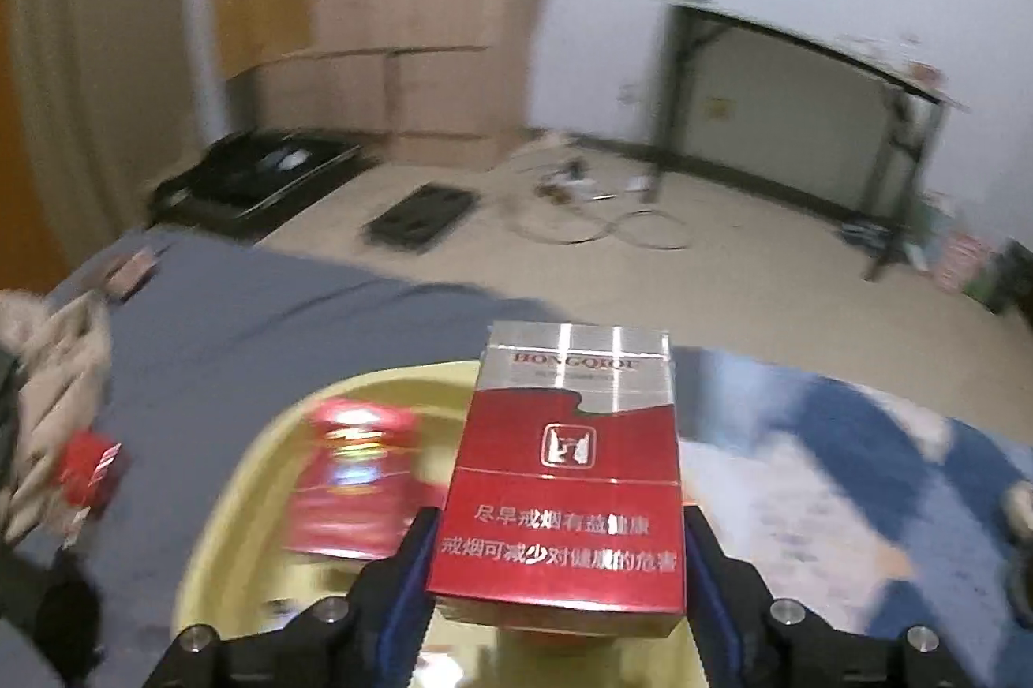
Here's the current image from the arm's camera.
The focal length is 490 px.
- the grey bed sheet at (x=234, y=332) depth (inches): 12.8
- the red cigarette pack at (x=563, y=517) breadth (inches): 2.0
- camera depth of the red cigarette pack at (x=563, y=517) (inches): 4.1
